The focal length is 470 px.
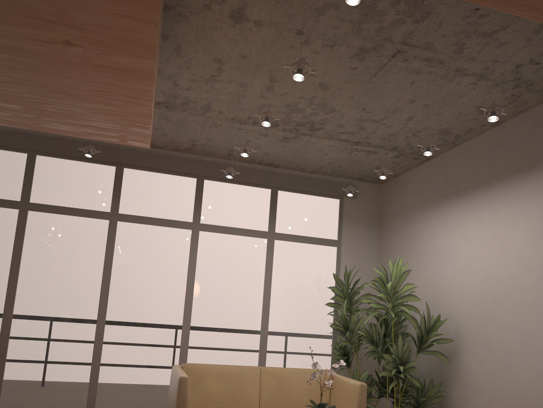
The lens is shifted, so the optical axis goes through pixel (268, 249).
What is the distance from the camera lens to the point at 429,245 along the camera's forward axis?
5.56 m

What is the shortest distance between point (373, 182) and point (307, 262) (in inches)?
62.0

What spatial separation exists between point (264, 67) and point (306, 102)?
2.32 ft

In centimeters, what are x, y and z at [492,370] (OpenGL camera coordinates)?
(210, -113, -439)

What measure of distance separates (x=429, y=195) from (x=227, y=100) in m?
2.72

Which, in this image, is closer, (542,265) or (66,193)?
(542,265)

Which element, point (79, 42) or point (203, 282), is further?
point (203, 282)

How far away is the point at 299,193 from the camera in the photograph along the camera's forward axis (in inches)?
257

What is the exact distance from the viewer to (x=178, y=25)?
11.2 ft

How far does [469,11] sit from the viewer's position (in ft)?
9.96

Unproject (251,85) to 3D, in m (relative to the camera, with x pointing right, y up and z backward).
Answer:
(-0.15, 1.48, -4.21)

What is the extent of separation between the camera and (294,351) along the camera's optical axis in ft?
20.4

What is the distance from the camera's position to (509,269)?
4310mm

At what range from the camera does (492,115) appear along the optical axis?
11.3ft

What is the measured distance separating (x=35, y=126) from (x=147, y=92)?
3.98 feet

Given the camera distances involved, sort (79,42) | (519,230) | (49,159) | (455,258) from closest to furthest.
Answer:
(79,42)
(519,230)
(455,258)
(49,159)

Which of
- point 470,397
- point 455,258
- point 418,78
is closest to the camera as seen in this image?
point 418,78

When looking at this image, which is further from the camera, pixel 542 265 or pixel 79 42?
pixel 542 265

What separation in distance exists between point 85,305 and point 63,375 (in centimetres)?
83

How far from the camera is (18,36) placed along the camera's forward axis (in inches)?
90.4

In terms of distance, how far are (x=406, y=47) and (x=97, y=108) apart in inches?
88.9

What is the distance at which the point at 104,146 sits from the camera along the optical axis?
19.4 feet

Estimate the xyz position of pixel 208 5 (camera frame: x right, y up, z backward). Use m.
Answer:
(-0.40, 1.65, -3.16)
